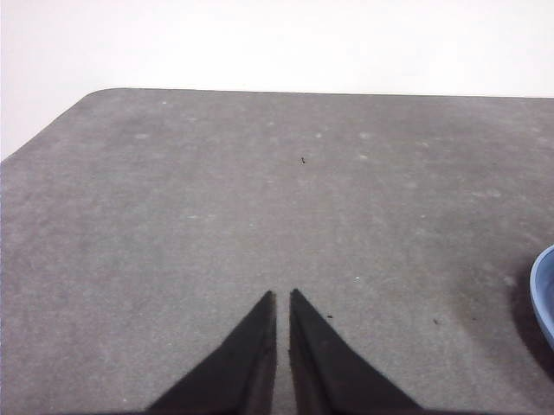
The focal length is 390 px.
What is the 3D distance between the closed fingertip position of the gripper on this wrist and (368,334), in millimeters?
158

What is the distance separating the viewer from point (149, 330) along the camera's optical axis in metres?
0.258

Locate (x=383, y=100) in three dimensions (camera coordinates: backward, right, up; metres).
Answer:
(-0.697, 0.176, 0.190)

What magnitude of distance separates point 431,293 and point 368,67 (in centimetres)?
51.8

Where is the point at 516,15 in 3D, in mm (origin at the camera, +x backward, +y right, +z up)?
(-672, 398, 329)

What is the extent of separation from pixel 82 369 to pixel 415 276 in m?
0.239

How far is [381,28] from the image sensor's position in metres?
0.671

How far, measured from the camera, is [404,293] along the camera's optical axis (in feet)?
0.966

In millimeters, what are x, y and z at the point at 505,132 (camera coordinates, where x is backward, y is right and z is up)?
(-584, 327, 111)

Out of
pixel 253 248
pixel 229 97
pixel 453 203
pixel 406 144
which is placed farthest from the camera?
pixel 229 97

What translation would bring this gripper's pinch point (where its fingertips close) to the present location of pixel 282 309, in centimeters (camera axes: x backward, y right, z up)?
(-15.2, -0.2, -4.2)

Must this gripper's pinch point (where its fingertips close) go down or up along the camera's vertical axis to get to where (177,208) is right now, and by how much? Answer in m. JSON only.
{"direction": "up", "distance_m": 0.029}

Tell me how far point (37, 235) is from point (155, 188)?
4.50 inches

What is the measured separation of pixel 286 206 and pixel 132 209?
14.8cm

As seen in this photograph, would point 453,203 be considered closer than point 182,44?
Yes

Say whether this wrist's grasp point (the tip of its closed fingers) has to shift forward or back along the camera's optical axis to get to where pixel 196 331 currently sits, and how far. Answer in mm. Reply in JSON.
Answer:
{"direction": "forward", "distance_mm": 135}

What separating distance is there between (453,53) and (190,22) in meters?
0.457

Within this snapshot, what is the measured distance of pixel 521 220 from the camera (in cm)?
38.5

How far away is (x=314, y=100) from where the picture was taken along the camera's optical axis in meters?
0.684

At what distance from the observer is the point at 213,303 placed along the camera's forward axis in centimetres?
27.9

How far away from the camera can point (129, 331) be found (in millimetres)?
257

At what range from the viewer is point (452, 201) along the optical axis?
16.20 inches

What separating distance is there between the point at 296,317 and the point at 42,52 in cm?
74.6

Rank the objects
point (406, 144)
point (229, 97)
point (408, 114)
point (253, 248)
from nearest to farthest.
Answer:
point (253, 248), point (406, 144), point (408, 114), point (229, 97)

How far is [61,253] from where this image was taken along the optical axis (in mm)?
320

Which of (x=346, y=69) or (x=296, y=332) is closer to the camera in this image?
(x=296, y=332)

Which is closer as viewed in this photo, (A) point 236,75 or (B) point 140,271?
(B) point 140,271
